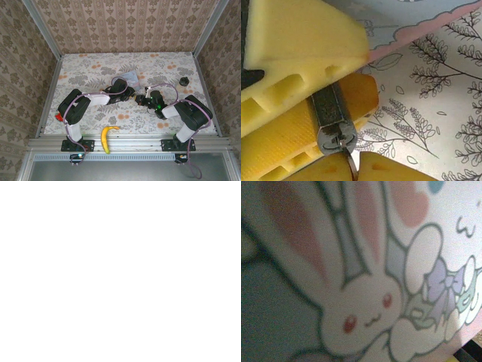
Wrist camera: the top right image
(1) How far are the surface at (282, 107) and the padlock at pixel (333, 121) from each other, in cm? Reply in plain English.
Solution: roughly 1.5 cm
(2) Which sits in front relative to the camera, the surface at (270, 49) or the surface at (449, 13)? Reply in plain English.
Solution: The surface at (270, 49), it seems.
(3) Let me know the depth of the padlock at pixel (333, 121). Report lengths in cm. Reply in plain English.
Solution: Approximately 8.4 cm.
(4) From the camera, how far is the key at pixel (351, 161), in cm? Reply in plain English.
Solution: Roughly 8.5 cm from the viewpoint.
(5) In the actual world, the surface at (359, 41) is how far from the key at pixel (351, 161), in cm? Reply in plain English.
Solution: Approximately 3.6 cm.
